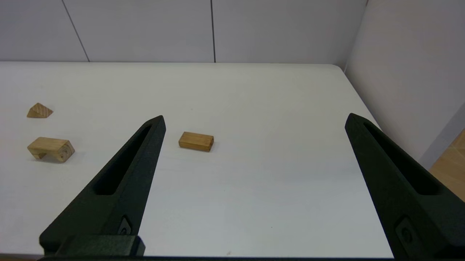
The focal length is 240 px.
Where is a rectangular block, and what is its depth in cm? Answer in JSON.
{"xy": [197, 141], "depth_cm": 41.1}
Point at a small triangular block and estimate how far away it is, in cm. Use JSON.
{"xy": [39, 111], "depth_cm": 49.4}
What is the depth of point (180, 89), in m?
0.58
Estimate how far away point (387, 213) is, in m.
0.09
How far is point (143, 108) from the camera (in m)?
0.52
